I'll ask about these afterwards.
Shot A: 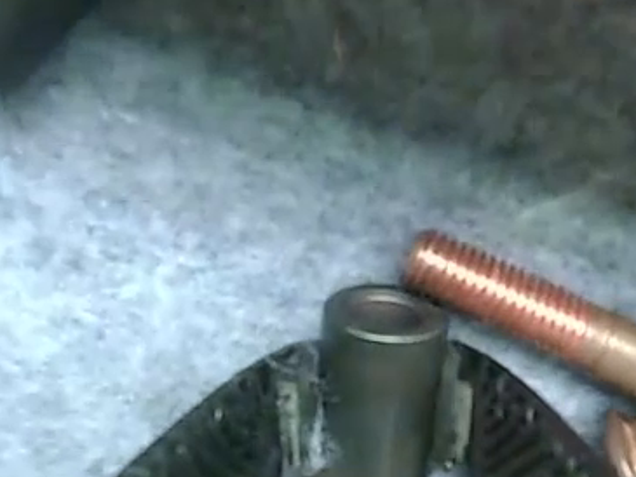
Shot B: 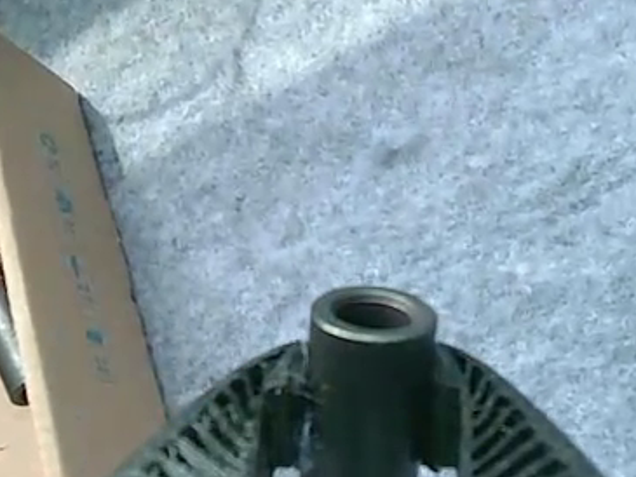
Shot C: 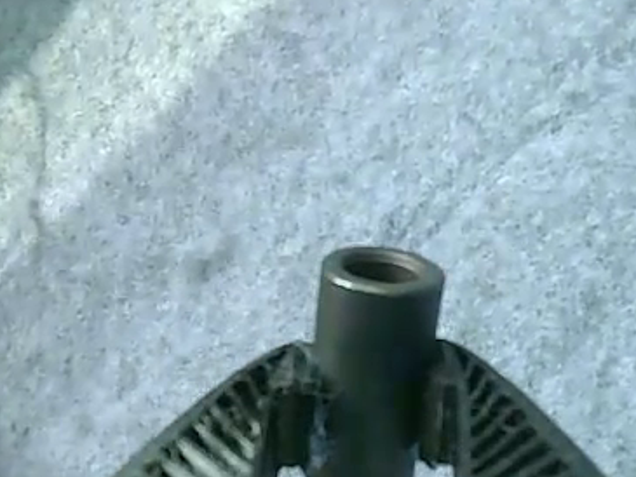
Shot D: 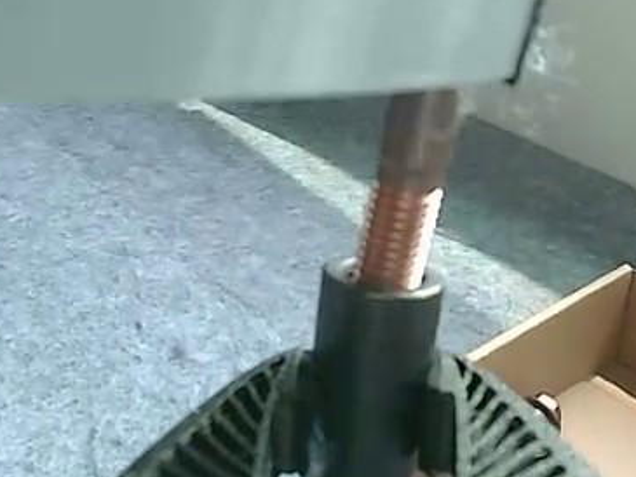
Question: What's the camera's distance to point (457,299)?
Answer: 397 millimeters

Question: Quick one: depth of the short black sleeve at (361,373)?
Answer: 106 millimeters

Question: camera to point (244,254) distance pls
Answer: 430 millimeters

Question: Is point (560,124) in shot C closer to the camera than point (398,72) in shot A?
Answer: no

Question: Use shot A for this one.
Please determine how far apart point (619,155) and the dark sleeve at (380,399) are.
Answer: 44 millimeters

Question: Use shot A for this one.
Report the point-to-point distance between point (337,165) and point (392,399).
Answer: 32 millimeters

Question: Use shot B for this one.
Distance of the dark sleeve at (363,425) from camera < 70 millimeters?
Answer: no

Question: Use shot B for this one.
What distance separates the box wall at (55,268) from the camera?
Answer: 220 millimeters

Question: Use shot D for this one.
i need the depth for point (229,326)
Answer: 374 millimeters

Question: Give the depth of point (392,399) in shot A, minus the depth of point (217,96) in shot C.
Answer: -129 millimeters

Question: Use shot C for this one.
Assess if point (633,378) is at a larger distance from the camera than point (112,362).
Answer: no

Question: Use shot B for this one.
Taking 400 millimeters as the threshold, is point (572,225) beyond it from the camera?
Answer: no

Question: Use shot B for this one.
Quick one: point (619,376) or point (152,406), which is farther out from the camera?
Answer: point (152,406)

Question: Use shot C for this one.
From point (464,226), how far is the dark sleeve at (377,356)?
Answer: 85 millimeters

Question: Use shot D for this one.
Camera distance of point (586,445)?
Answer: 306 millimeters

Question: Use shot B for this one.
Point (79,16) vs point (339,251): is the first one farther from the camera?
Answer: yes

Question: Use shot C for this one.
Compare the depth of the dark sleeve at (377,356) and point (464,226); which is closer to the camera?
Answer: the dark sleeve at (377,356)

